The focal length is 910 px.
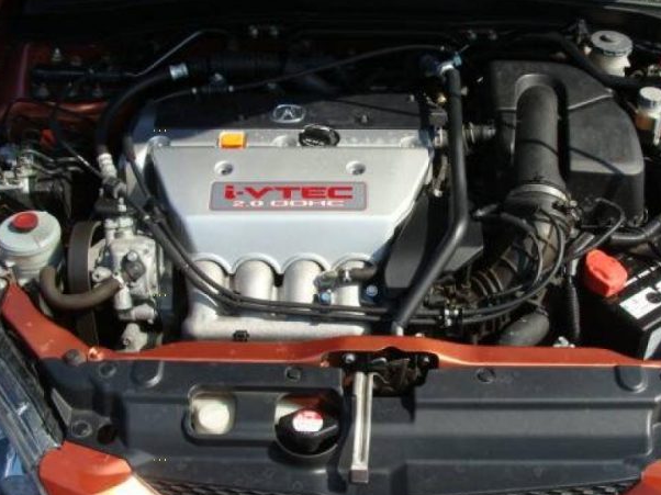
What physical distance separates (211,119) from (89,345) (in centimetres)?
57

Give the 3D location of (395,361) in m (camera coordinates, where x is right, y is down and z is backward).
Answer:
(0.12, 0.20, -1.61)

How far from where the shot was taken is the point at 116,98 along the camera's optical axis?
209cm

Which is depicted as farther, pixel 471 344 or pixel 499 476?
pixel 471 344

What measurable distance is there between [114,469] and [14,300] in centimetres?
44

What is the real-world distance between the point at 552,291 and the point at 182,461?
2.69 feet

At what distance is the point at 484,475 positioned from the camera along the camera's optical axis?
4.96ft

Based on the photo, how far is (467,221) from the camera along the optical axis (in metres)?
1.78

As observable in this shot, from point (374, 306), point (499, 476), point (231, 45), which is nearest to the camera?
point (499, 476)

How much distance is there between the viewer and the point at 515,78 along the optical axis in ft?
6.74

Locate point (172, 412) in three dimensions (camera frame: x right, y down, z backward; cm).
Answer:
(-27, 28, -159)

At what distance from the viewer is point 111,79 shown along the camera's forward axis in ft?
7.22

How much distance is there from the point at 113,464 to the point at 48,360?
249mm

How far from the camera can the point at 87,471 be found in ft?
5.05

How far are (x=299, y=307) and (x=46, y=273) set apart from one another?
1.71 feet

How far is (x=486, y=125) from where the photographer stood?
2.01 m

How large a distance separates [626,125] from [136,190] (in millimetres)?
1073

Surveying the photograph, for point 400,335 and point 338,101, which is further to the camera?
point 338,101

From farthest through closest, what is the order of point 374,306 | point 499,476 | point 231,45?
point 231,45 → point 374,306 → point 499,476

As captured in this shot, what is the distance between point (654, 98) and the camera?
6.55 ft

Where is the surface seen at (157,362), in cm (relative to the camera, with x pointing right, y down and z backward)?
(-31, 21, -164)

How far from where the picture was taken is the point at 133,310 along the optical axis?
1895mm

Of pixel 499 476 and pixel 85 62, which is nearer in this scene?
pixel 499 476
